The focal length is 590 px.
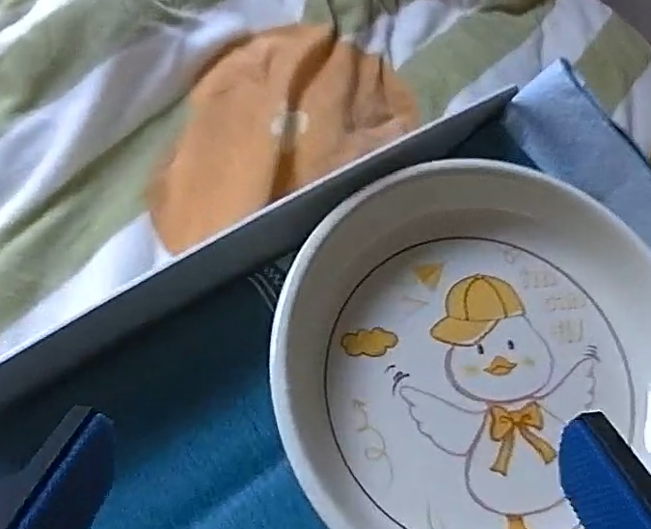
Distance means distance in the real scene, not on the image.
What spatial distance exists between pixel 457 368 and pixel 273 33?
0.416m

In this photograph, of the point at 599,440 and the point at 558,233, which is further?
the point at 558,233

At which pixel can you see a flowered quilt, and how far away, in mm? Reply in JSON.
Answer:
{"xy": [3, 50], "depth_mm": 421}

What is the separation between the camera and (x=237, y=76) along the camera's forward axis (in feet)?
1.642

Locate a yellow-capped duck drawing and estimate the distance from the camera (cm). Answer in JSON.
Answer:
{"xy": [490, 378], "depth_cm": 21.5}

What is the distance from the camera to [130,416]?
0.190 meters

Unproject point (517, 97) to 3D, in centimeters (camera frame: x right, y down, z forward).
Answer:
(8.4, -7.4, 24.5)

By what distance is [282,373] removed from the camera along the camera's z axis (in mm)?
178

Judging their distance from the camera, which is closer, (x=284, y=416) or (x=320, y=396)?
(x=284, y=416)

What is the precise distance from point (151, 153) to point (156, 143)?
10mm

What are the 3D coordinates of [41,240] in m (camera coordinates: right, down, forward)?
(-0.209, -0.017, 0.402)

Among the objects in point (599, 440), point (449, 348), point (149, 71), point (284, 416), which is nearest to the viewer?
point (599, 440)

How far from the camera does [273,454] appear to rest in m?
0.195

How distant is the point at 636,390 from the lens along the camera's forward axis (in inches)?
8.46

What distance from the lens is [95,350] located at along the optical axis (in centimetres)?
19.2

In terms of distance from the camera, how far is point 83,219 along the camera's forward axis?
0.420 meters

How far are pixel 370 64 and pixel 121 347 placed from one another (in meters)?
0.410

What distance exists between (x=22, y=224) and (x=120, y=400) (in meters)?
0.271

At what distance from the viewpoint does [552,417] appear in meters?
0.211
